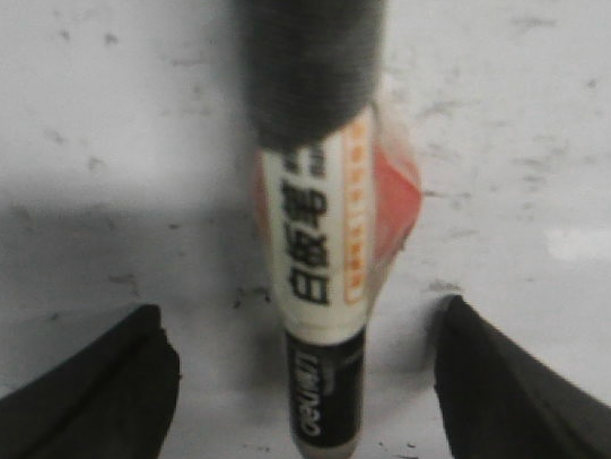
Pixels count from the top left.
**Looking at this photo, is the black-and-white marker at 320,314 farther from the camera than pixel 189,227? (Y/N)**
N.

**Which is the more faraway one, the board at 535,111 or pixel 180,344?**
Pixel 180,344.

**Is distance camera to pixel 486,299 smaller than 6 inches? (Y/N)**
Y.

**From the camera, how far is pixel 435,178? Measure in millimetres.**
Around 103 millimetres.

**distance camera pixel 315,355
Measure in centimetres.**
Around 9.2 centimetres.

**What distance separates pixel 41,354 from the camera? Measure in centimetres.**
Around 13.6 centimetres.

